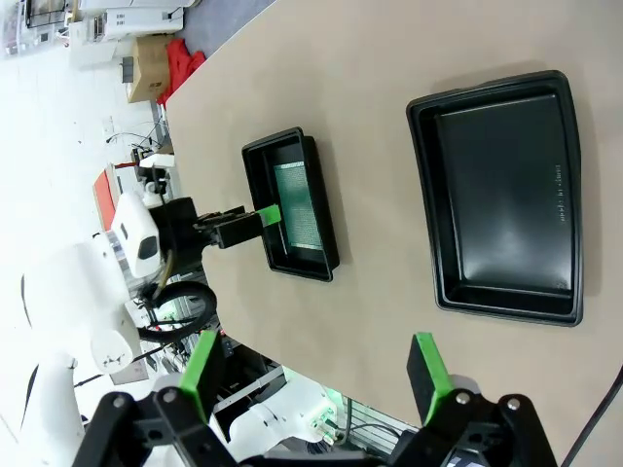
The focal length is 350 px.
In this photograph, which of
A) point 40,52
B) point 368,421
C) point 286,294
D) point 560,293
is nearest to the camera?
point 560,293

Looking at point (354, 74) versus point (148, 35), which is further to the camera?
point (148, 35)

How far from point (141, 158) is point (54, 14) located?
5.959 feet

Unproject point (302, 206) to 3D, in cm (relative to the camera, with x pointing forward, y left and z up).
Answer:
(46.5, 1.2, 4.9)

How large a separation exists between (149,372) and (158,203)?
9.585 ft

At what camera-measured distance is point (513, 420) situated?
0.079 m

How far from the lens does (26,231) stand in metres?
2.320

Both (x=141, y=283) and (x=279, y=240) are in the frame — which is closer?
(x=141, y=283)

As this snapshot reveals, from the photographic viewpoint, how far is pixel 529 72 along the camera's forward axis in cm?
20.9

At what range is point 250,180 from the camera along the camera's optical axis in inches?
19.26

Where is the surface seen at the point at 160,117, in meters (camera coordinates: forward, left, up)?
(2.997, 1.462, 1.214)

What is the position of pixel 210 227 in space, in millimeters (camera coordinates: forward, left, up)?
(401, 119, 19)

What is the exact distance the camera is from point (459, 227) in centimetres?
29.9

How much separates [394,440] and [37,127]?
3.443 m

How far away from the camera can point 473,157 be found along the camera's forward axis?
26.9 centimetres

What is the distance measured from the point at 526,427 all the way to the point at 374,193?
1.021 feet

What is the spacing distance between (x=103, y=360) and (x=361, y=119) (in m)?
0.394

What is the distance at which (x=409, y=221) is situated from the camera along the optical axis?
346 mm

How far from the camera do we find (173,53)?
2.311 m

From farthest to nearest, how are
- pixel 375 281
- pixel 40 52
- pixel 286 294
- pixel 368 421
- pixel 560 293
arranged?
pixel 40 52
pixel 368 421
pixel 286 294
pixel 375 281
pixel 560 293

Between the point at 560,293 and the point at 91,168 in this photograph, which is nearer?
the point at 560,293

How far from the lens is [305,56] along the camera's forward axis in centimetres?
37.6

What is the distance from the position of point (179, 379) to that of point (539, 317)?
0.861 feet
